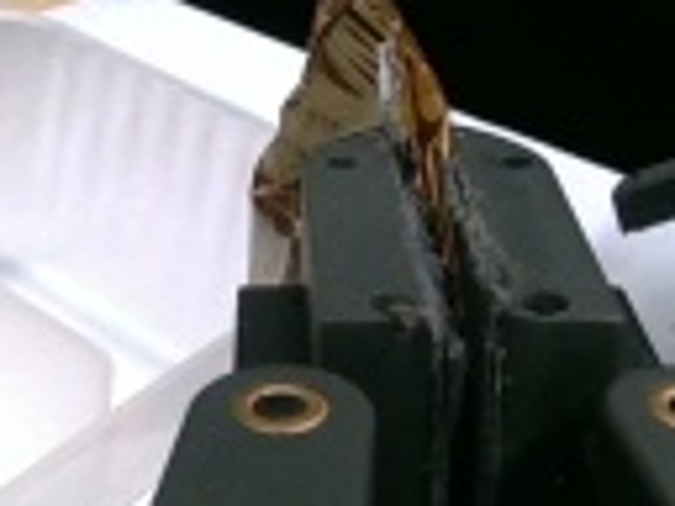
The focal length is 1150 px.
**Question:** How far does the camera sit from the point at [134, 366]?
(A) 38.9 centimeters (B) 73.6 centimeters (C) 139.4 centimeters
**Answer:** (A)

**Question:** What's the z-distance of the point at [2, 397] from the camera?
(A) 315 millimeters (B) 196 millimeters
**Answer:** (A)

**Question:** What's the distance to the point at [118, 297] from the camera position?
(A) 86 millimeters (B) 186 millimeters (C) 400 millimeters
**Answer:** (C)

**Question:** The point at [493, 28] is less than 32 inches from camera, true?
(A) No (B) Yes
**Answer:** (A)

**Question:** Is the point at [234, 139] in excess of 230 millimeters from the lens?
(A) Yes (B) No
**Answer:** (A)

